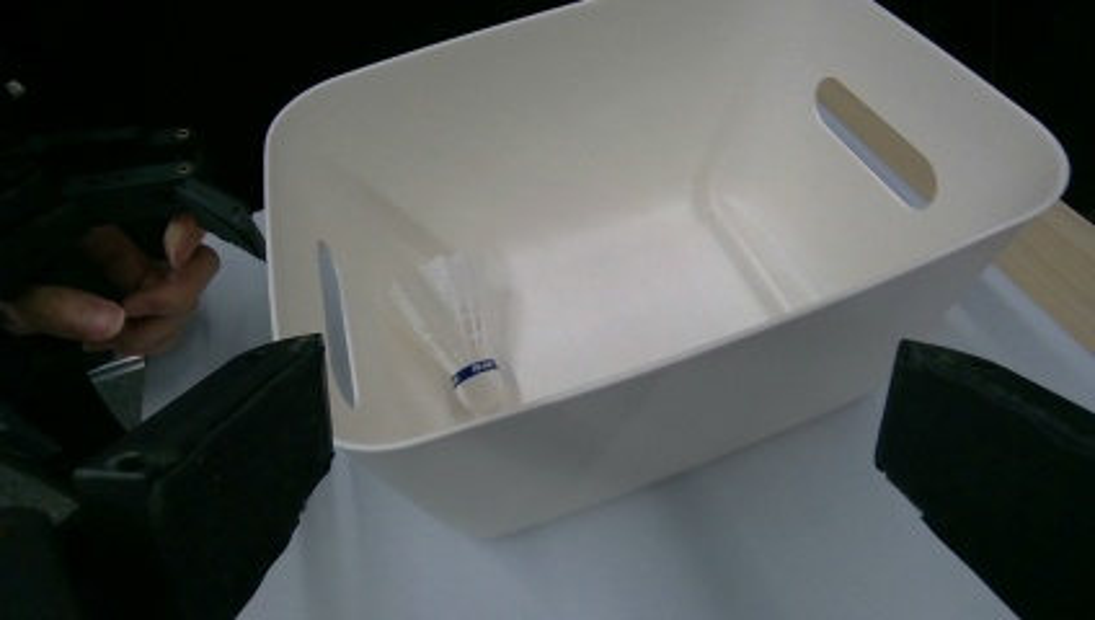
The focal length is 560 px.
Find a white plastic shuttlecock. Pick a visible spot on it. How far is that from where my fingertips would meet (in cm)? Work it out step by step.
Where the fingertips would meet: at (591, 342), depth ≈ 11.2 cm
White plastic shuttlecock: at (450, 303), depth ≈ 34.1 cm
Forward = object depth - fingertip depth = 34.1 - 11.2 = 22.9 cm
Right of the fingertips ≈ -6.7 cm
Down from the fingertips ≈ -1.0 cm
Distance = sqrt(forward^2 + right^2 + down^2) = sqrt(22.9^2 + (-6.7)^2 + (-1.0)^2) = 23.9 cm
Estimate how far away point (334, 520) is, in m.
0.288
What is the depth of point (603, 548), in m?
0.266
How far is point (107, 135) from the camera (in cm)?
22.9
